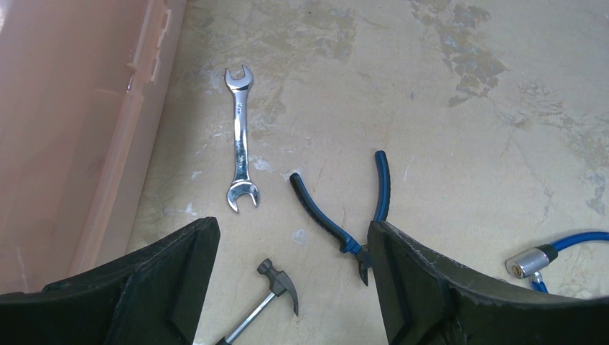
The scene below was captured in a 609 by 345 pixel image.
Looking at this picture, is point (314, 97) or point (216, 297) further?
point (314, 97)

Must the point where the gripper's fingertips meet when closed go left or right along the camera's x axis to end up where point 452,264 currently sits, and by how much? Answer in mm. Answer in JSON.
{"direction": "right", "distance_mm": 50}

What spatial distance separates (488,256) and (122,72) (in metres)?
0.431

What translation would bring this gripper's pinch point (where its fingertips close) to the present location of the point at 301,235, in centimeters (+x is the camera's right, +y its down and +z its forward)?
(0.0, 4.3, 19.9)

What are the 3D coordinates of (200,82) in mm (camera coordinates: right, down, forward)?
(-127, -109, 360)

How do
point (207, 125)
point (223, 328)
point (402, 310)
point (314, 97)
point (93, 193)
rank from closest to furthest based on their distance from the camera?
point (402, 310), point (93, 193), point (223, 328), point (207, 125), point (314, 97)

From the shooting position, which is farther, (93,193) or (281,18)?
(281,18)

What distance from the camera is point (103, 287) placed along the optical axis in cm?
6.8

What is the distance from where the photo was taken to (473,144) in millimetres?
408

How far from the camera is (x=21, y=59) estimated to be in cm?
15.6

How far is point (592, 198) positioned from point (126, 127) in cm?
56.9

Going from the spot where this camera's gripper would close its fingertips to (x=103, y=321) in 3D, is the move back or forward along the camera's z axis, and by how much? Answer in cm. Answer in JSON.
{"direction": "back", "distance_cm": 8.3}

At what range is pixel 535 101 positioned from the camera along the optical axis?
1.437ft

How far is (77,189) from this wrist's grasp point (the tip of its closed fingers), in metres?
0.156

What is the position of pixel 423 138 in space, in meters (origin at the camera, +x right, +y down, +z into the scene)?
(0.147, -0.048, 0.397)

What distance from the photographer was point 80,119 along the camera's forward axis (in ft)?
0.652

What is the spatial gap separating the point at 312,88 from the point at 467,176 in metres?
0.229

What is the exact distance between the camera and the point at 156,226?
323 mm

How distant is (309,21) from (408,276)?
38.5cm

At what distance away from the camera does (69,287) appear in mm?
70

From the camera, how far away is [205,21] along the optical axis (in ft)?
1.232

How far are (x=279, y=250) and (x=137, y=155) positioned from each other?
0.170m

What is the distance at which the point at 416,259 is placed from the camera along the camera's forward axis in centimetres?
9.3

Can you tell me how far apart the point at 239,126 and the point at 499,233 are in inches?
13.78

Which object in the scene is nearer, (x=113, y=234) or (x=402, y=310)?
(x=402, y=310)

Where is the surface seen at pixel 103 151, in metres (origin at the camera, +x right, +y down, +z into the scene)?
(-0.148, -0.017, 0.220)

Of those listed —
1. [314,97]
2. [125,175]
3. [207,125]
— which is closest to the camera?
[125,175]
